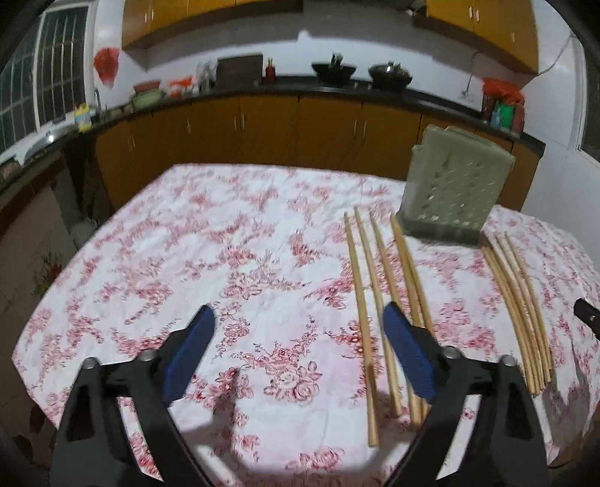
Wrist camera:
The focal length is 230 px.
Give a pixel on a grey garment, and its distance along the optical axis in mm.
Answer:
I can't see the grey garment here.
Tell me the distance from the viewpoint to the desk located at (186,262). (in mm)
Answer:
232 mm
